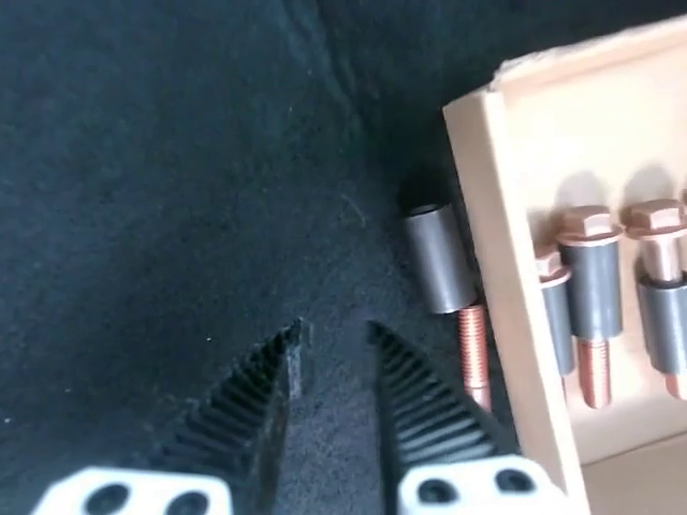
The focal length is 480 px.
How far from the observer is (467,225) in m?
0.18

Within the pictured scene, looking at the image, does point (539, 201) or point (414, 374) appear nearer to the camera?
point (414, 374)

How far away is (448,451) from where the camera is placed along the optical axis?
8.5cm

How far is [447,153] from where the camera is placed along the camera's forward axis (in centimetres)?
17.1

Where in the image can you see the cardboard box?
(496, 247)

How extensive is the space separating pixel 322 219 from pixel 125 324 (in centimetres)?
7.9

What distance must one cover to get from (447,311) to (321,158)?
0.226 feet

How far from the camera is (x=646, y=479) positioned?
0.19 meters

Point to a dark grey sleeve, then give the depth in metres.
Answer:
(439,259), 0.164 metres

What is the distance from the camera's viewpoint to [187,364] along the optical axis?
0.18 m

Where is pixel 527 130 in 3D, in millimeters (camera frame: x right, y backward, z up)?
(60, -168, 44)

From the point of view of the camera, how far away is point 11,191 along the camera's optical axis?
0.16 meters

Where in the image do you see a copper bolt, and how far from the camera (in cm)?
(472, 348), 18.0 cm

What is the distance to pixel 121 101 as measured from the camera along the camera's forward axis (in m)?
0.16

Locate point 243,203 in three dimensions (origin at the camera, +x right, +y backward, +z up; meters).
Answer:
(-0.039, -0.167, 0.019)

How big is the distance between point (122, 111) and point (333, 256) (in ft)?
0.28

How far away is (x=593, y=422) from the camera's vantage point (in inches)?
7.67

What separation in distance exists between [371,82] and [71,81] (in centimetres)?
9.6

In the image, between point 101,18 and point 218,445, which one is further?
point 101,18
